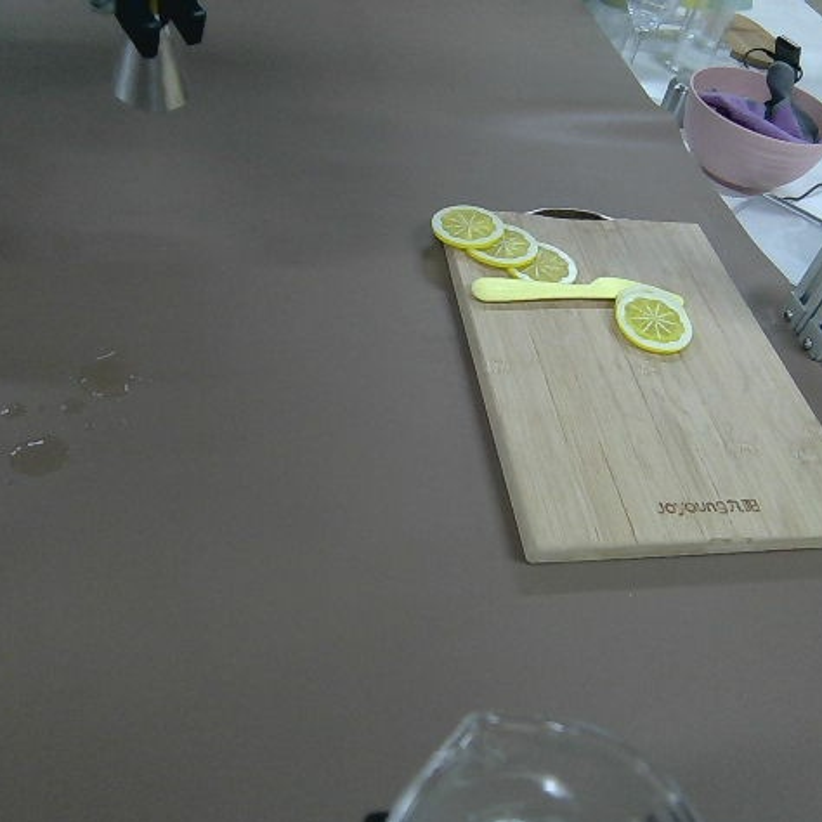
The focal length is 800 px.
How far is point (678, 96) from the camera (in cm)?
111.7
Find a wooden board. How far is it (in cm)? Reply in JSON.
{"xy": [633, 451], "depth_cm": 51.3}
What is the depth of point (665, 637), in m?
0.445
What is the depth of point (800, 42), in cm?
147.0
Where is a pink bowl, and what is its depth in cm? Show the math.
Pixel: (744, 160)
Endpoints: (687, 104), (817, 161)
Apparent size = √((817 - 687)² + (161 - 104)²) = 142 px
True size ≈ 17.1 cm
Distance from the camera = focal length · true size / apparent size = 800 · 17.1 / 142 = 96.3 cm
